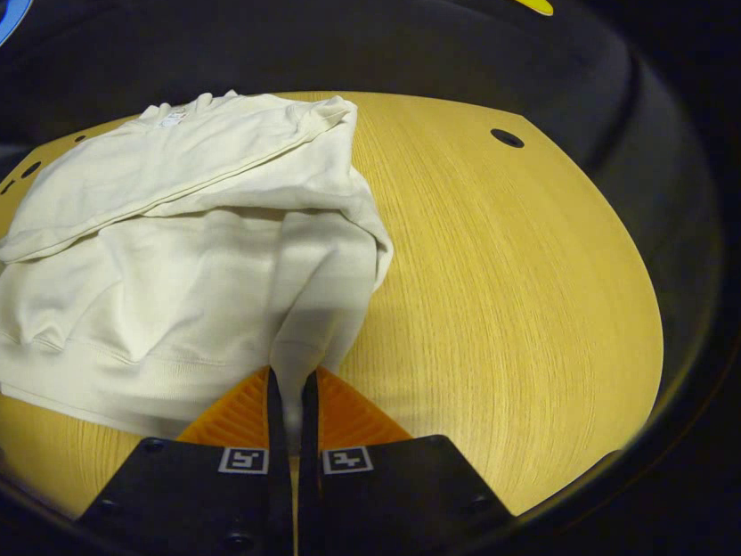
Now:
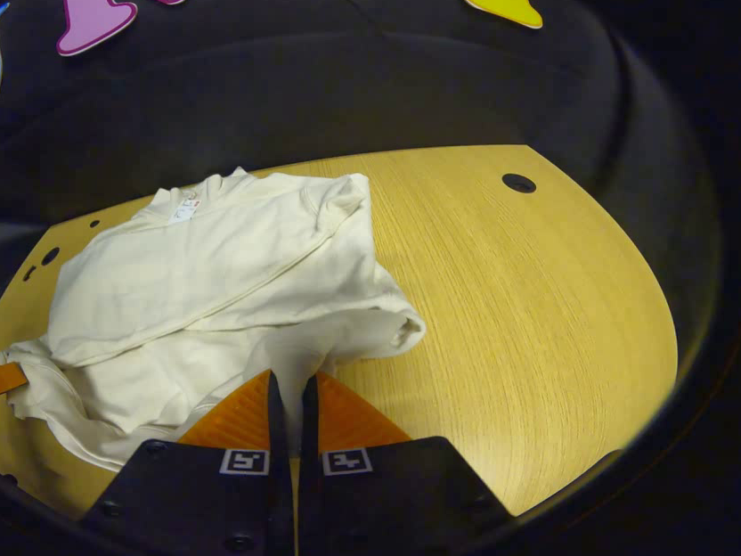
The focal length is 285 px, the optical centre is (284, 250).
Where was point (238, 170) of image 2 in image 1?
[230, 92]
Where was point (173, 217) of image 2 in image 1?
[157, 126]
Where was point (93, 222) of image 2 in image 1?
[79, 137]
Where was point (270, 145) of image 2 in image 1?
[265, 73]
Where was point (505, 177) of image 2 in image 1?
[494, 131]
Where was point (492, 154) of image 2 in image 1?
[487, 115]
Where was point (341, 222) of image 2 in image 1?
[322, 131]
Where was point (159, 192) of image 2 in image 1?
[149, 108]
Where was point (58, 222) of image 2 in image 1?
[45, 142]
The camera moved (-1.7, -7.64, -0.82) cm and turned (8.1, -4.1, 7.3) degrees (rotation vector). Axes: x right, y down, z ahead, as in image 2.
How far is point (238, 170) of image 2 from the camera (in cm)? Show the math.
Match in image 1: (230, 92)
Lens distortion: too large to triangulate
Depth ≈ 46.0 cm
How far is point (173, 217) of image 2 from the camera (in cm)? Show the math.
Match in image 1: (157, 126)
Lens distortion: too large to triangulate
Depth ≈ 41.7 cm
